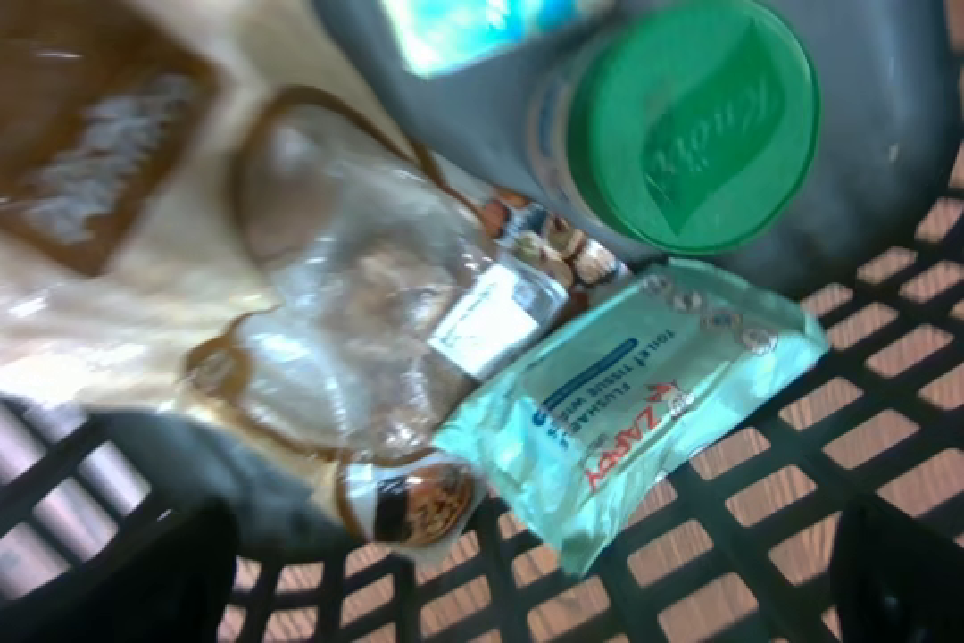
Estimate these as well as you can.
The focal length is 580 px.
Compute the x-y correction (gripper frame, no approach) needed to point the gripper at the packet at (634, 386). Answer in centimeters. right by 4; down by 3
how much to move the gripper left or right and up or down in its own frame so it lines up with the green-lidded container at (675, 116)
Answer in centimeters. right by 4; up by 5
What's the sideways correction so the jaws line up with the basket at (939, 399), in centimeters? right by 13
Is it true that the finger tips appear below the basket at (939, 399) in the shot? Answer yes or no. Yes
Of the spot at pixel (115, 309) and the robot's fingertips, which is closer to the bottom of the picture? The robot's fingertips
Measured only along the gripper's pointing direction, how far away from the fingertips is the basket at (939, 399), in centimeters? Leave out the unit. 8
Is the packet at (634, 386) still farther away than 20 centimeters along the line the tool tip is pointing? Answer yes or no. No
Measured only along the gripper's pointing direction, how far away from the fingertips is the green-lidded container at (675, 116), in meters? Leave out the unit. 0.09
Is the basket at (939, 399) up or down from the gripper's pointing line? down
